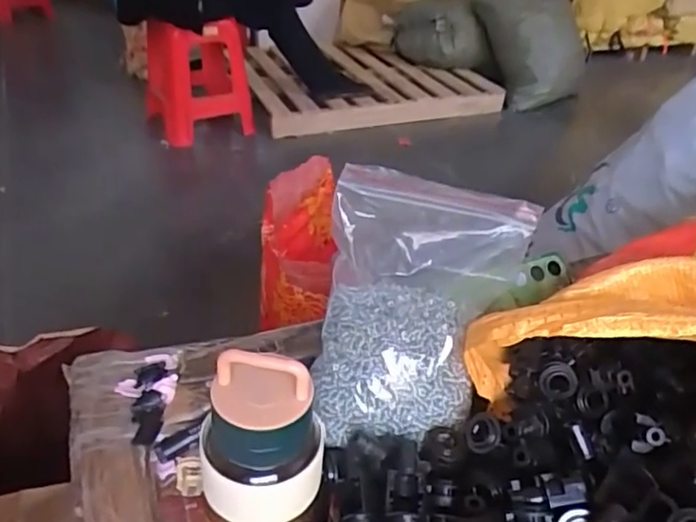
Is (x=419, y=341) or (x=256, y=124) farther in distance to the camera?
(x=256, y=124)

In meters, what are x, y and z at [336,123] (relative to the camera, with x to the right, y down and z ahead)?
(-0.056, -0.649, 2.801)

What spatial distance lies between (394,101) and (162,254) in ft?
4.63

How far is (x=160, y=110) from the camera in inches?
103.94

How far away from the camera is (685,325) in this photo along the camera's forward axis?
0.34 metres

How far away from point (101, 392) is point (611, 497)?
363 mm

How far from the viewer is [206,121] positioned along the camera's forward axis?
272.6cm

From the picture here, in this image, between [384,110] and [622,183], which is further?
[384,110]

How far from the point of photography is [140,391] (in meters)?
0.46

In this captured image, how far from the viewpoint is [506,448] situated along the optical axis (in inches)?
15.05

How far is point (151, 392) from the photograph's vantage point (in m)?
0.45

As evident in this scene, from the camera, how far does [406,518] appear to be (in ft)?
1.17

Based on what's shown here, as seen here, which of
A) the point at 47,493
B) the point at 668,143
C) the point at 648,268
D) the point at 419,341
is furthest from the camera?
the point at 668,143

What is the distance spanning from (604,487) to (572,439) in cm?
4.2

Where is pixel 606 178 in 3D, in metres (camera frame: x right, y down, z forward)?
(0.465, -0.148, 1.066)

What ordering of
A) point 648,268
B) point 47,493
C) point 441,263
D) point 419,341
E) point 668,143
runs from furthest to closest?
point 668,143 → point 47,493 → point 441,263 → point 419,341 → point 648,268

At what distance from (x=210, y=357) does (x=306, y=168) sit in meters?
0.47

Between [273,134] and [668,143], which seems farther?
[273,134]

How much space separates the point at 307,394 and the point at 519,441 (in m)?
0.14

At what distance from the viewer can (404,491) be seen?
387 millimetres

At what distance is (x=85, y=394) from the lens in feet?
1.50

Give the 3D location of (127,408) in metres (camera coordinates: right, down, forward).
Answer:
(-0.166, 0.111, 0.446)

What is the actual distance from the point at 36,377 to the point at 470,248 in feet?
1.98
